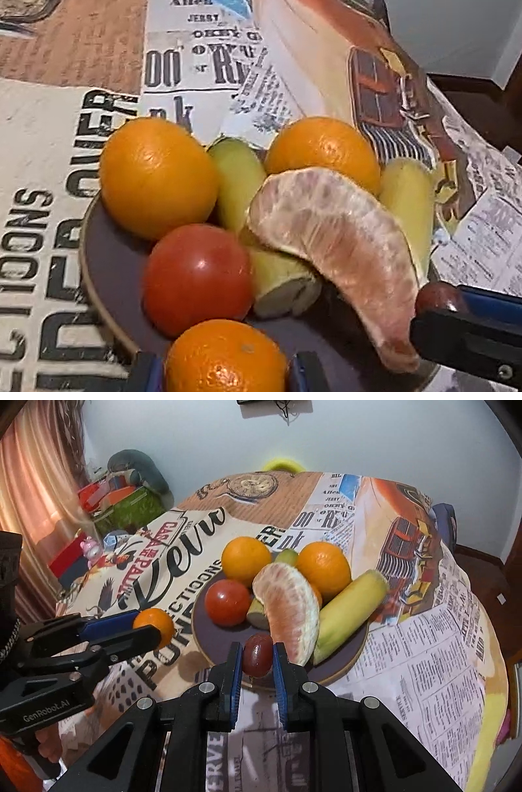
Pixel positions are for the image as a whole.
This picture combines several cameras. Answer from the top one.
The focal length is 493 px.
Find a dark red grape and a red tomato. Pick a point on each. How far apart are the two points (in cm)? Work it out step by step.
Dark red grape: pixel (439, 297), depth: about 16.1 cm
Red tomato: pixel (199, 279), depth: about 19.1 cm
Difference across the image: about 8.5 cm
Depth difference = 19.1 - 16.1 = 3.0 cm
Straight-line distance = sqrt(difference across the image^2 + depth difference^2) = sqrt(8.5^2 + 3.0^2) = 9.0 cm
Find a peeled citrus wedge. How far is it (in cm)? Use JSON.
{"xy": [349, 239], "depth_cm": 20.7}
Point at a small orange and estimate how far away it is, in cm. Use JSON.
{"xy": [227, 379], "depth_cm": 11.2}
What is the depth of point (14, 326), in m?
0.202
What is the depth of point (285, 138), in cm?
26.3
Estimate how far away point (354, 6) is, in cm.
53.1
